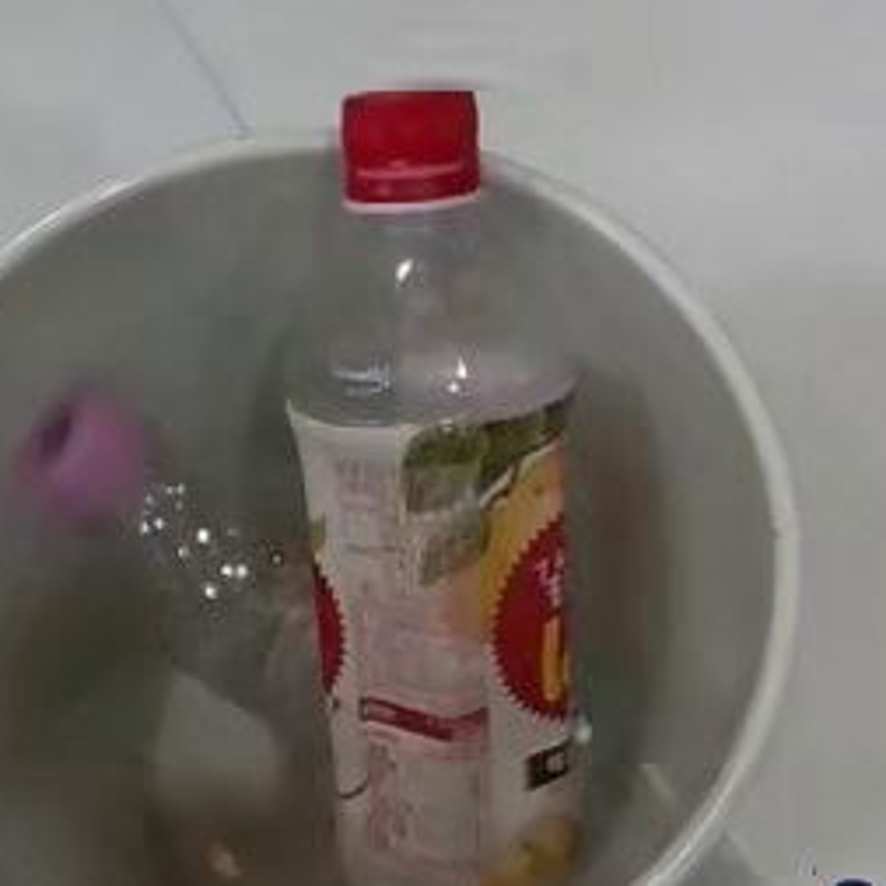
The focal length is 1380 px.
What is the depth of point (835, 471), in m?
0.532
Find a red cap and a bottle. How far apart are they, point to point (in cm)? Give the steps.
Red cap: at (414, 145), depth ≈ 29.7 cm
Bottle: at (432, 450), depth ≈ 30.6 cm
Difference in the image plane ≈ 6.5 cm
Depth difference = 30.6 - 29.7 = 0.9 cm
Distance = √(difference in the image plane² + depth difference²) = √(6.5² + 0.9²) = 6.6 cm
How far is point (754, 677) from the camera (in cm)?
28.3
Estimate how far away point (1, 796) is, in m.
0.339
